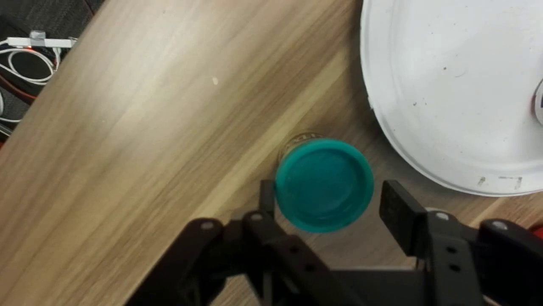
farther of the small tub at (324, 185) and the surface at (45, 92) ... The surface at (45, 92)
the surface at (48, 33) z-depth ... 112 centimetres
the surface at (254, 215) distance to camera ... 12 centimetres
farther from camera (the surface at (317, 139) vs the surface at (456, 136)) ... The surface at (456, 136)
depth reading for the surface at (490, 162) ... 21 centimetres
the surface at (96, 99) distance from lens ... 19 centimetres
